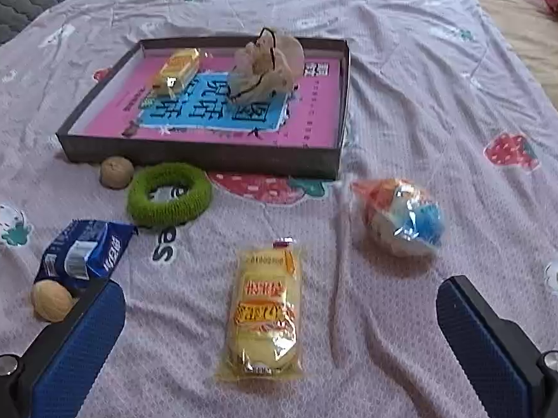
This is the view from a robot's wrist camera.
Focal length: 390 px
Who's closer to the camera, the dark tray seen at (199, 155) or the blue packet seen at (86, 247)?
The blue packet.
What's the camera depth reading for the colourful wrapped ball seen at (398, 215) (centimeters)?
~25.2 cm.
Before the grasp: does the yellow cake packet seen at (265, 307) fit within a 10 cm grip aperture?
Yep.
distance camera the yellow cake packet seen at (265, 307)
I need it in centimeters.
~21.6 cm.
